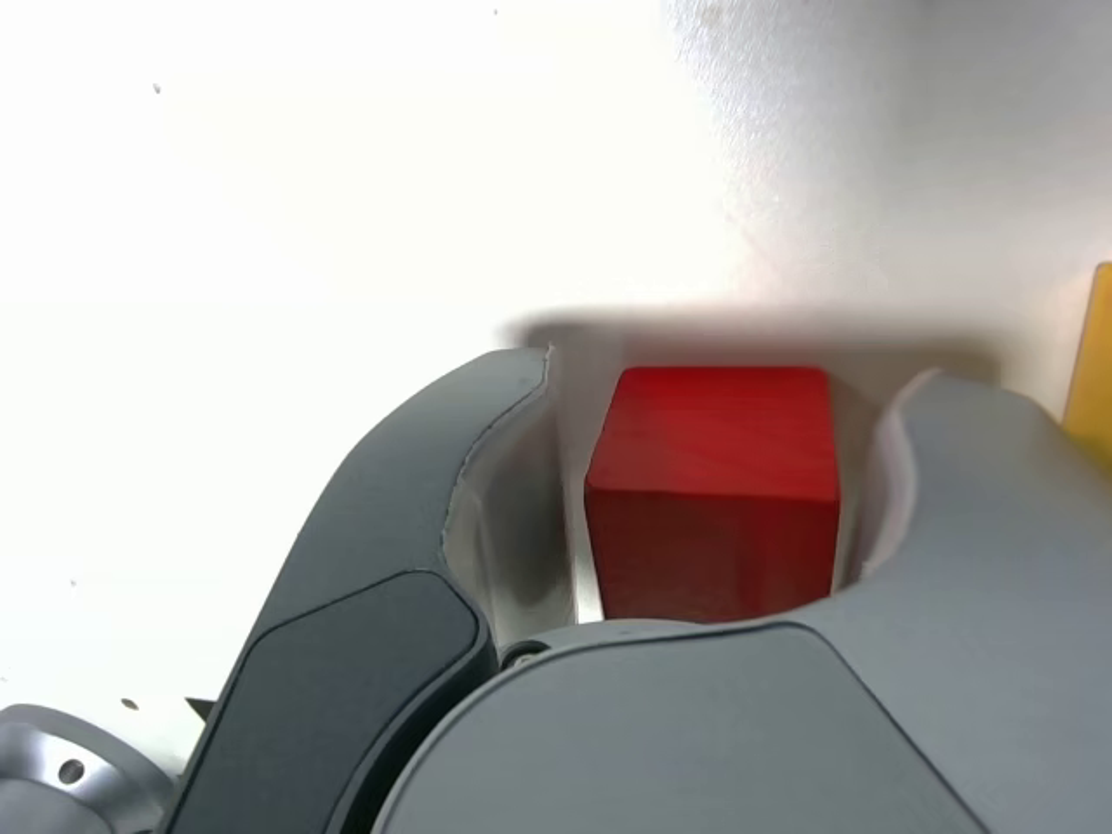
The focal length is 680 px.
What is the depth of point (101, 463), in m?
0.209
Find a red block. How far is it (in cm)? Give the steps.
Position in the image: (713, 478)
Edges: (586, 495), (838, 495)
Size in pixels = 838 - 586 = 252 px
True size: about 3.9 cm
Depth = focal length * true size / size in pixels = 680 * 3.9 / 252 = 10.5 cm
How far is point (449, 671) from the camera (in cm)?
6.4
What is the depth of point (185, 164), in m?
0.141
